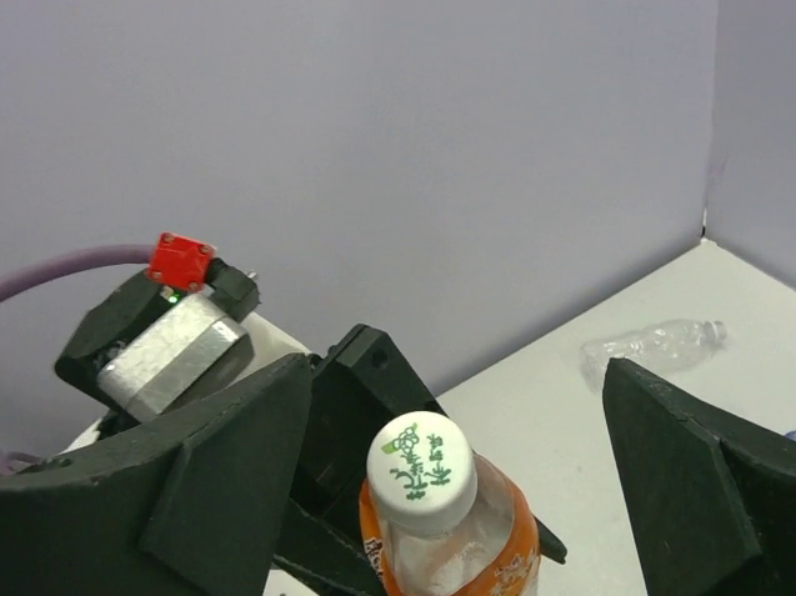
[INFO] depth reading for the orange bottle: 6.1 inches.
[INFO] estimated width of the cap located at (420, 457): 1.2 inches.
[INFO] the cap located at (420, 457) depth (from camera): 6.2 inches.
